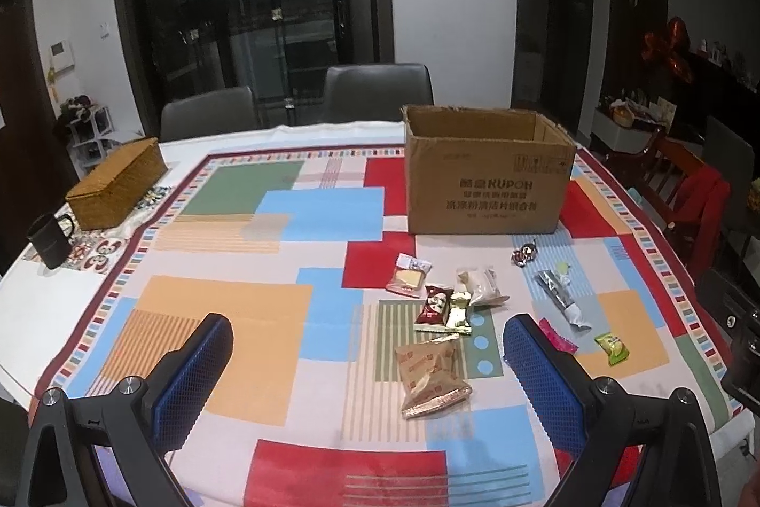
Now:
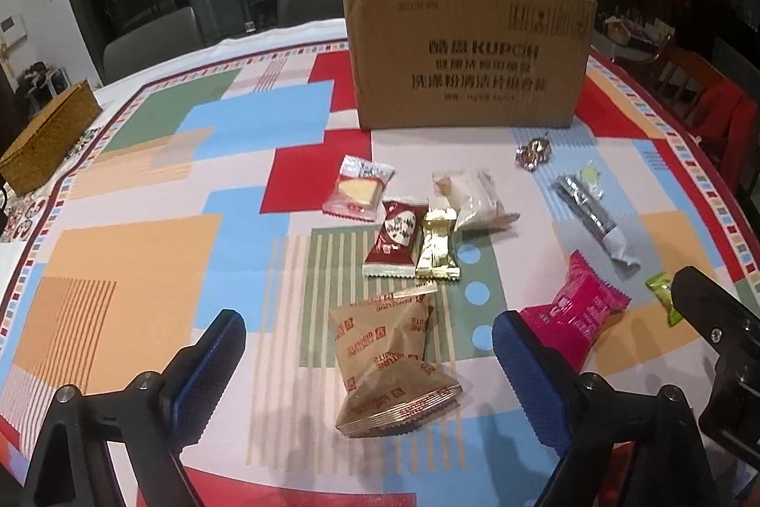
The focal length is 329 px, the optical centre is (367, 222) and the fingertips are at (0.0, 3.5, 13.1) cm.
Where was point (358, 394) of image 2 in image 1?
[416, 389]
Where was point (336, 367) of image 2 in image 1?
[398, 381]
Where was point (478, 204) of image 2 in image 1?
[484, 290]
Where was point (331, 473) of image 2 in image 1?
[395, 441]
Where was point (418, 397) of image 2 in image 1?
[448, 393]
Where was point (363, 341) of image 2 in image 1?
[419, 362]
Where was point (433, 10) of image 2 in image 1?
[465, 159]
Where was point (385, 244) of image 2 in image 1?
[428, 312]
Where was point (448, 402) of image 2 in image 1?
[464, 397]
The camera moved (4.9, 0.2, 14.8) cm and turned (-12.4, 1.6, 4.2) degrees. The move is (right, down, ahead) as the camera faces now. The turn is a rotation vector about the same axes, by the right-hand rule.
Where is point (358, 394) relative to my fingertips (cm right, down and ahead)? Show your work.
Same point in image 1: (416, 389)
Lens distortion: too large to triangulate
Depth: about 14.6 cm
Right of the camera: about -0.5 cm
Down from the camera: about 8.4 cm
Offset = (right, down, depth) - fingertips = (-0.5, 8.4, 14.6) - (0.0, 3.5, 13.1) = (-0.5, 4.9, 1.5) cm
Between the fingers? no
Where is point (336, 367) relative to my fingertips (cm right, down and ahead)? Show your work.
Same point in image 1: (398, 381)
Lens distortion: too large to triangulate
Depth: about 18.2 cm
Right of the camera: about -1.9 cm
Down from the camera: about 8.6 cm
Offset = (right, down, depth) - fingertips = (-1.9, 8.6, 18.2) - (0.0, 3.5, 13.1) = (-1.9, 5.1, 5.1) cm
Between the fingers? no
